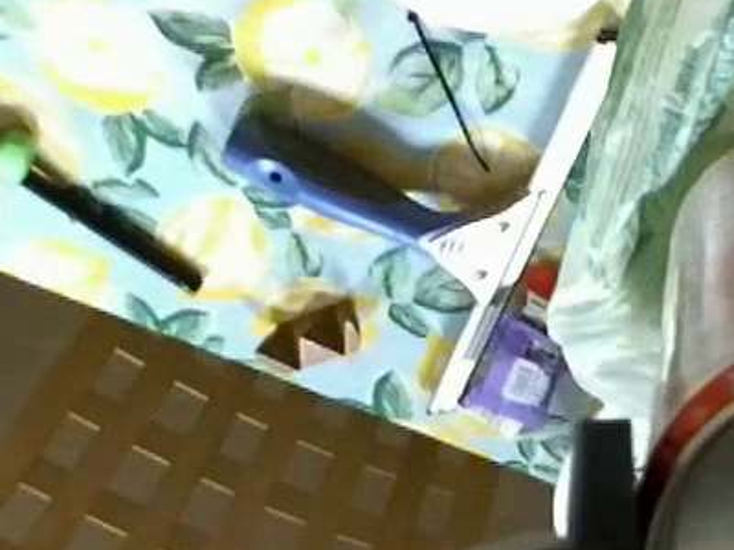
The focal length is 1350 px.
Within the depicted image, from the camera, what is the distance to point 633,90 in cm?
44.1

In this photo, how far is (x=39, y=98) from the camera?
799 millimetres

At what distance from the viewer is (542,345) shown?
76.5cm

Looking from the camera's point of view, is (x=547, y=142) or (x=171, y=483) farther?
(x=171, y=483)

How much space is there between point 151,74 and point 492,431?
11.57 inches

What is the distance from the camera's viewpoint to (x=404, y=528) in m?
1.062

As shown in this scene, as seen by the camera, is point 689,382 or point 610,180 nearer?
point 689,382

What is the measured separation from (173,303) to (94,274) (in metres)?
0.051

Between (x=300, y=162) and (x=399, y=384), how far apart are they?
0.589 feet

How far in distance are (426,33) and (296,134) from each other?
0.100 metres

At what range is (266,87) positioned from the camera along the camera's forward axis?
2.443 ft

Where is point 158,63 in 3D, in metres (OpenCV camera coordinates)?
(-0.107, -0.112, 0.758)

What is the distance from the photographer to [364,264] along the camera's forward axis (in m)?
0.798

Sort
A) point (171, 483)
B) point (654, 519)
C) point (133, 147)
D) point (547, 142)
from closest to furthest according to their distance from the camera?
point (654, 519) → point (547, 142) → point (133, 147) → point (171, 483)

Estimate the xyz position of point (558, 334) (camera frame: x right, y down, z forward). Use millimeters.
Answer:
(72, 22, 505)

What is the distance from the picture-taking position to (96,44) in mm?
762

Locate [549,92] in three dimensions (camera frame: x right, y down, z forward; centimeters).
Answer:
(9.5, -9.5, 69.8)

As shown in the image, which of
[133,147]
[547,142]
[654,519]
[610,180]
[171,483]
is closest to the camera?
[654,519]

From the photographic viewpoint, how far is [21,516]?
0.993 m

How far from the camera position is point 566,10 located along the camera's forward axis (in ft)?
2.106

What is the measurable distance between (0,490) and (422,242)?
1.369ft

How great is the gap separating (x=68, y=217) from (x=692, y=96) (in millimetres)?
495

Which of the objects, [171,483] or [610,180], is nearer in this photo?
[610,180]
